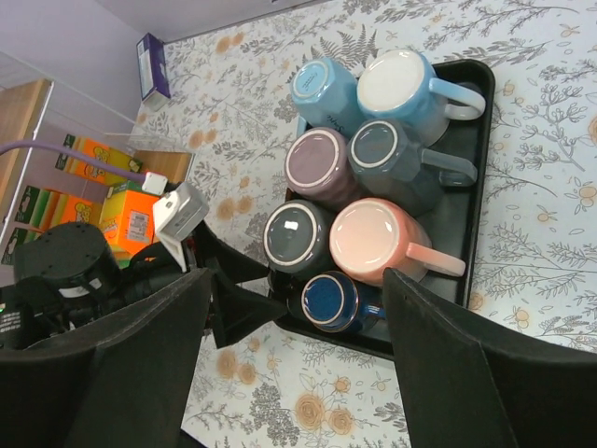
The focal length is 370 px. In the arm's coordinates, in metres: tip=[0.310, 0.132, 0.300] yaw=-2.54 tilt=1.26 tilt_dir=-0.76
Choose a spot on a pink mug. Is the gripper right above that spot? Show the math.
Pink mug: pixel (372, 237)
Spot straight below the gripper: (450, 321)
Error right in the image ≈ -0.043 m
Error up in the image ≈ 0.073 m
Image right, in the arm's axes = (cos(yaw), sin(yaw)) = (cos(-2.54), sin(-2.54)) = (-0.824, -0.566)
Image up, in the arm's axes = (-sin(yaw), cos(yaw)) = (0.566, -0.824)
Move = error right * image right + error up * image up = -0.043 * (-0.824, -0.566) + 0.073 * (0.566, -0.824) = (0.077, -0.036) m
New position = tip + move = (0.310, 0.132) + (0.077, -0.036) = (0.387, 0.096) m
Length of the move = sqrt(0.077^2 + (-0.036)^2) = 0.085 m
Lined up (within 0.02 m)? 0.085 >= 0.02, so no
